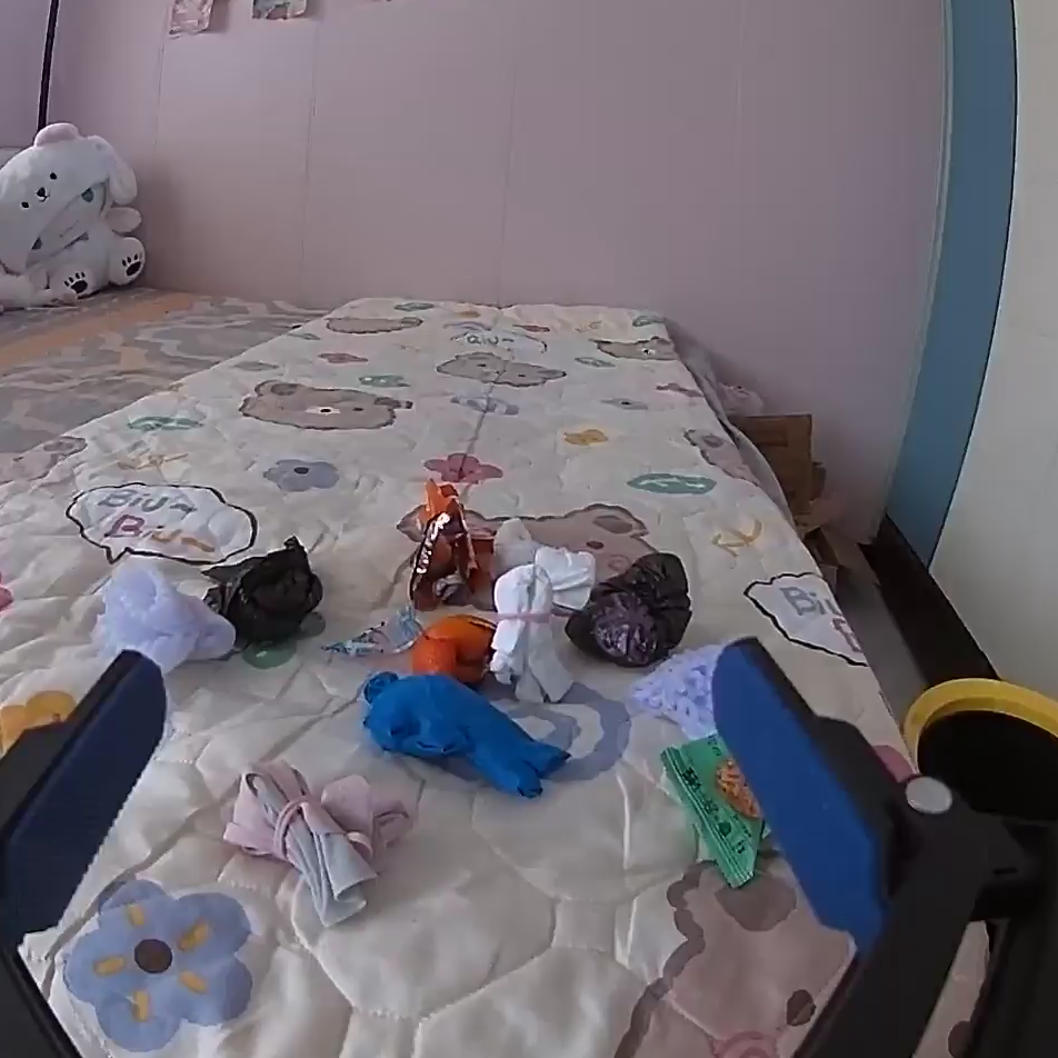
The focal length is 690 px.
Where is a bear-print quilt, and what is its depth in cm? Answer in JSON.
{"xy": [438, 952], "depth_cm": 21.1}
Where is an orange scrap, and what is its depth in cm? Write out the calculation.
Position in the image: (452, 647)
Edge pixels: (418, 637), (491, 655)
Size in the image = √((491 − 418)² + (655 − 637)²) = 75 px
Actual size ≈ 4.5 cm
Distance from the camera = focal length × actual size / size in the image = 690 × 4.5 / 75 = 41.4 cm
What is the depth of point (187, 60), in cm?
185.1
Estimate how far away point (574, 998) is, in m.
0.192
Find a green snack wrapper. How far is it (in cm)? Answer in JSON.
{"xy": [708, 802], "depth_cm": 27.3}
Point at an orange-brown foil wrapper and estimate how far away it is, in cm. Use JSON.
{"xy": [447, 558], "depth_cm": 48.5}
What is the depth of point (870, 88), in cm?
135.3
